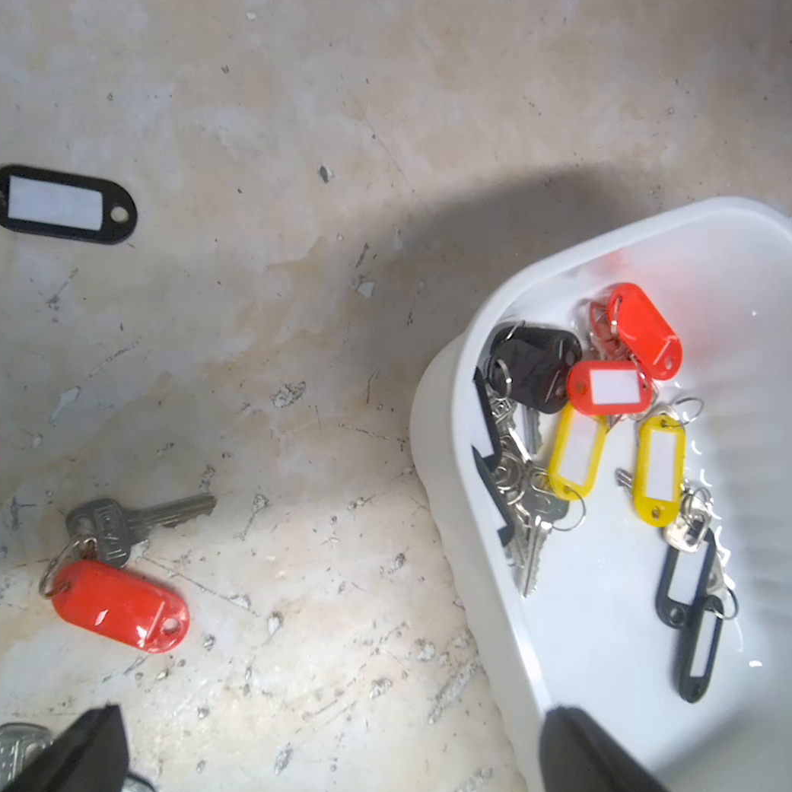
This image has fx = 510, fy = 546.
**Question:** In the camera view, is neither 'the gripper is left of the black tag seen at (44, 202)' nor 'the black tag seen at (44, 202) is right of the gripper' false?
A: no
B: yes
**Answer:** A

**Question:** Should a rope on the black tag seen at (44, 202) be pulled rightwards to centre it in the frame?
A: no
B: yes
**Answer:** B

